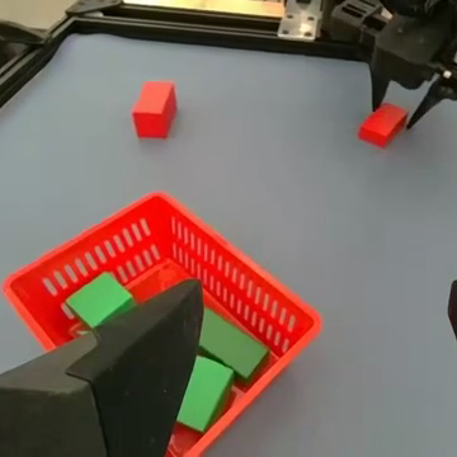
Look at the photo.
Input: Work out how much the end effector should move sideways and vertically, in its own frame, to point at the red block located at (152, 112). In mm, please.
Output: 142 left and 30 up
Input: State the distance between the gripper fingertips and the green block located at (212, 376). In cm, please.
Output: 14.9
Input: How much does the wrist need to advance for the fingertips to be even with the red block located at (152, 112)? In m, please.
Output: 0.315
